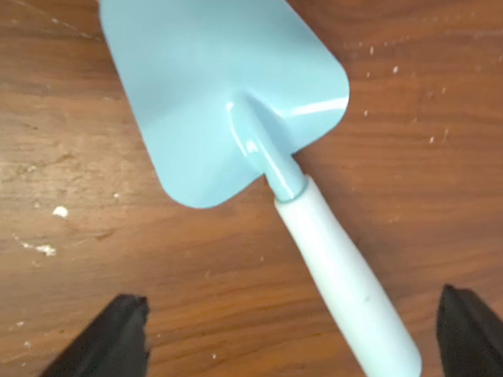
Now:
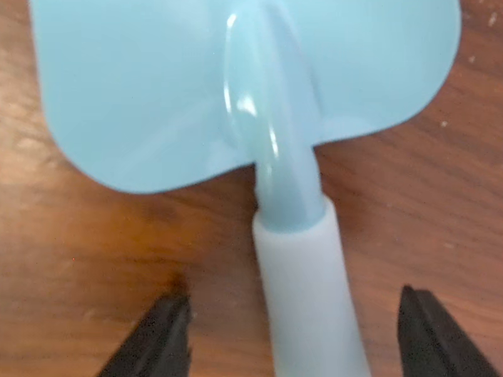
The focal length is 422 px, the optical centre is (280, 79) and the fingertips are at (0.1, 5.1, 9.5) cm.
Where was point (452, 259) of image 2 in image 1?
[403, 183]
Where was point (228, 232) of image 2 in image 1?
[264, 210]
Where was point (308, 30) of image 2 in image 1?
[265, 97]
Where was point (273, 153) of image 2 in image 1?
[270, 164]
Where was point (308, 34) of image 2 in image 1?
[266, 98]
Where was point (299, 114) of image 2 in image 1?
[276, 139]
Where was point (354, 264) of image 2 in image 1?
[340, 204]
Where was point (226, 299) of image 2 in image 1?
[276, 245]
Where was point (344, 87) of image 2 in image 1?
[295, 123]
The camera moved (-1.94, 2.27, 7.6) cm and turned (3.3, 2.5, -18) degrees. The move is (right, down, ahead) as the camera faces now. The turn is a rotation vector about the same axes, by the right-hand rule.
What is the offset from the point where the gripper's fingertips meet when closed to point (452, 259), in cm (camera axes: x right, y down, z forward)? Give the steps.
In image 1: (403, 183)
Lens distortion: small
Without the rotation = (403, 183) rotated by (-3.3, -2.5, 18) degrees = (344, 238)
Parallax in x = 344 - 452 = -108 px
Pixels from centre = 344 - 280 = 64 px
Depth = (focal length * move right - pixels from centre * move ahead) / parallax = (422 * (-1.94) - 64 * 7.6) / (-108) = (-818.68 - 486.4) / (-108) = -1305.08 / (-108) = 12.1 cm
Right of the camera ~ 4.9 cm
Down from the camera ~ 4.8 cm
From the fingertips = (right, down, depth) - fingertips = (4.9, 4.8, 12.1) - (0.1, 5.1, 9.5) = (4.8, -0.3, 2.6) cm
Between the fingers? no
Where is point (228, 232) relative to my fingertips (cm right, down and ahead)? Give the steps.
In image 1: (264, 210)
Lens distortion: small, but non-square pixels can throw off triangulation
Depth ~ 9.6 cm
Right of the camera ~ -1.2 cm
Down from the camera ~ 3.3 cm
From the fingertips = (right, down, depth) - fingertips = (-1.2, 3.3, 9.6) - (0.1, 5.1, 9.5) = (-1.3, -1.8, 0.1) cm
Between the fingers? maybe
